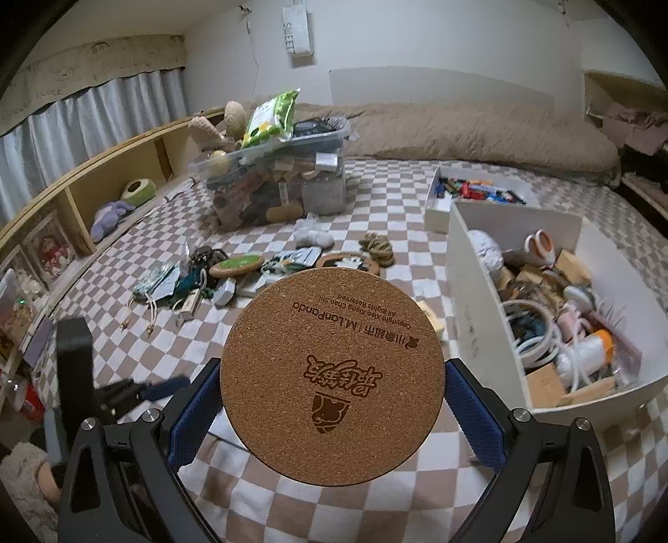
Tell me whether pixel (325, 443) is closer to the camera than pixel (130, 300). (yes/no)
Answer: yes
Judging from the image, how far is pixel (393, 455) from pixel (130, 300)?
Answer: 553 millimetres
Which has the larger depth value, pixel (459, 179) or pixel (509, 308)?
Answer: pixel (459, 179)
Please give distance of pixel (325, 443) from pixel (459, 179).
Answer: 753 millimetres
